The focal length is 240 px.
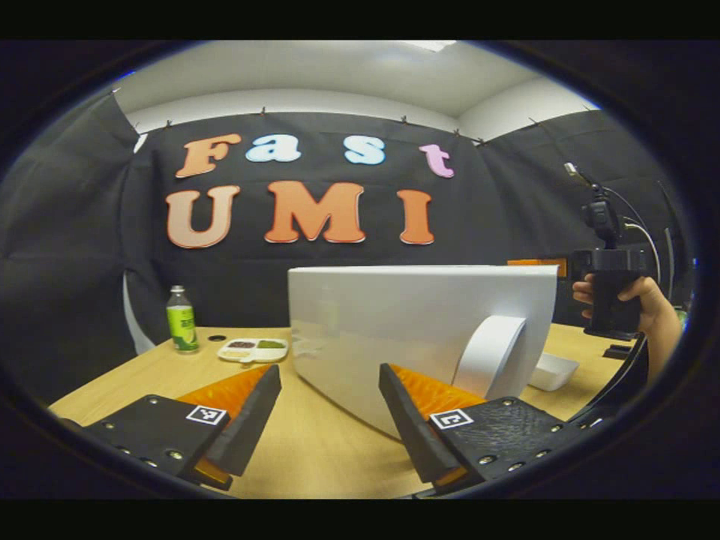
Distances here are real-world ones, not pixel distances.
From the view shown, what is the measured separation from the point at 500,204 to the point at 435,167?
494mm

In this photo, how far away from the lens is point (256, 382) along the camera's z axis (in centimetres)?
11.0

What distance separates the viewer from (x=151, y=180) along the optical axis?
68.8 cm

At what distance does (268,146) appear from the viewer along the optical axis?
0.855 m

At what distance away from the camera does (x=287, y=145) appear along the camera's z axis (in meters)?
0.879

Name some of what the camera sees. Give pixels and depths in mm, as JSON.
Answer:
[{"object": "divided plate", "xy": [253, 349], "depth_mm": 494}, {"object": "green bottle", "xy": [182, 319], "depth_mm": 401}]

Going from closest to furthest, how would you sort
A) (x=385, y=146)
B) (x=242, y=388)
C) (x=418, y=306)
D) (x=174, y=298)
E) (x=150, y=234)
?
1. (x=242, y=388)
2. (x=418, y=306)
3. (x=174, y=298)
4. (x=150, y=234)
5. (x=385, y=146)

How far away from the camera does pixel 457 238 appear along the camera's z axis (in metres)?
1.084

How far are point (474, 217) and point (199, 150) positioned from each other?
1374 millimetres

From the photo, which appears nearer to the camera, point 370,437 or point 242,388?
point 242,388

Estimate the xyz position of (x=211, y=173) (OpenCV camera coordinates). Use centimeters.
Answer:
(-59.4, -46.0, 77.0)

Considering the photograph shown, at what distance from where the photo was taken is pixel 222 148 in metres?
0.792

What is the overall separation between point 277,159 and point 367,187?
40.1 cm

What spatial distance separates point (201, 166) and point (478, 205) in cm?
136.0

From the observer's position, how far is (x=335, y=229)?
89.6 cm

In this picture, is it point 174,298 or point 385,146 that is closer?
point 174,298

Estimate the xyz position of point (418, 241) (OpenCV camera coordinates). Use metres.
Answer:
(0.258, -0.138, 1.016)

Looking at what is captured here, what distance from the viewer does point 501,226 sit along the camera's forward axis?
3.916 ft
